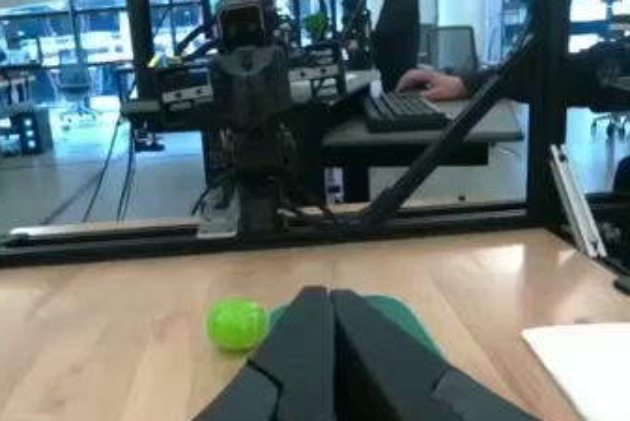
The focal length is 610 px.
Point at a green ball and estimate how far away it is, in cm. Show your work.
Position in the image: (240, 324)
Endpoints: (238, 300), (238, 350)
Apparent size = 350 − 300 = 50 px
Real size ≈ 4.1 cm
Depth = focal length × real size ÷ apparent size = 610 × 4.1 ÷ 50 = 50.0 cm
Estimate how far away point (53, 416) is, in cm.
43.7
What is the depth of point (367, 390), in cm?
7.7
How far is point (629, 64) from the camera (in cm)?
88.7
